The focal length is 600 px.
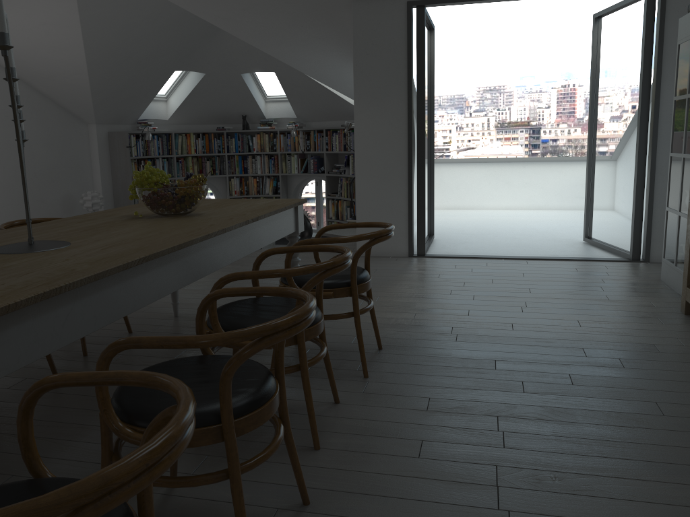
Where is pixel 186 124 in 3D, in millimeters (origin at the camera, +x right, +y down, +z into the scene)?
(-2778, -2028, 10457)

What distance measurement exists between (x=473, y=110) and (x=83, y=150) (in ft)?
52.4

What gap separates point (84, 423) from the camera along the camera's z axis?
2.54 meters

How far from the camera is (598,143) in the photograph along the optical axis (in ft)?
91.0

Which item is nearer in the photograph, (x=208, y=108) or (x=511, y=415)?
(x=511, y=415)

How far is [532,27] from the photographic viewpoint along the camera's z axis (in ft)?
67.5

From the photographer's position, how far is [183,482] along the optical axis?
1.52 m

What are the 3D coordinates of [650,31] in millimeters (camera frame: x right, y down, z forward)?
(2619, -1790, 5120)

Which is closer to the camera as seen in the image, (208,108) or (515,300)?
(515,300)

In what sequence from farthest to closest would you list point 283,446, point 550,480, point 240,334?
1. point 283,446
2. point 550,480
3. point 240,334

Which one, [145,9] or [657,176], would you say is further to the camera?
[145,9]

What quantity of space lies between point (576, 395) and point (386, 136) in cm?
357

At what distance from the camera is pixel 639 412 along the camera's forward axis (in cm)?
252

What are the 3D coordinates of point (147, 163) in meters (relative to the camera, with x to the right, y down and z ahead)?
(-0.99, -0.39, 3.01)

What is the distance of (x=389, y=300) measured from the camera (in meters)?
4.34

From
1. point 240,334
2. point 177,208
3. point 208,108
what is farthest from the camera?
point 208,108

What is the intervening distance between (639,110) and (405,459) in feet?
14.2

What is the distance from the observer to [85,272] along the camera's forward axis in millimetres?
1758

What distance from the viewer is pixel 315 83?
9230 mm

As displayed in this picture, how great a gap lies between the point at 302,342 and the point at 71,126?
7.71 metres

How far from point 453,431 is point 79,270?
153cm

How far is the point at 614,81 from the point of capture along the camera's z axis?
2735cm

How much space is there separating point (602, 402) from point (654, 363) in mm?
629
